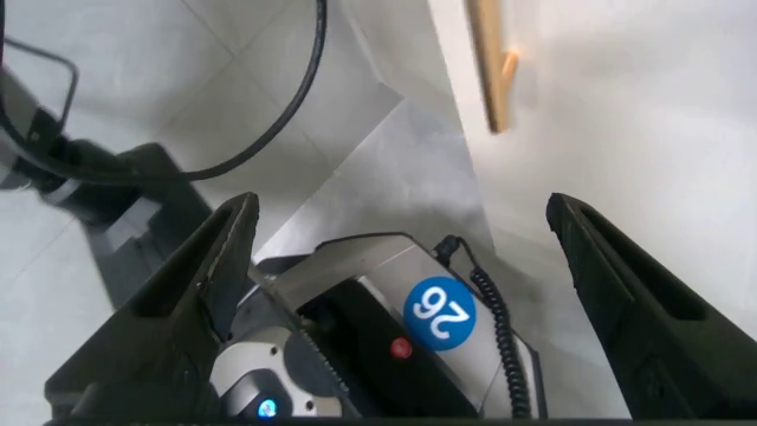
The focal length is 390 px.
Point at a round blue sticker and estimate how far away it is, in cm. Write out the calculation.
Location: (440, 305)
Opposite edges: (439, 277), (439, 350)
Size in the image = 350 - 277 = 73 px
True size ~ 13.3 cm
Distance = focal length * true size / size in the image = 390 * 13.3 / 73 = 71.1 cm
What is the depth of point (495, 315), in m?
0.70
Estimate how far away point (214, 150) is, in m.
0.74
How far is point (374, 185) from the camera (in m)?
0.92
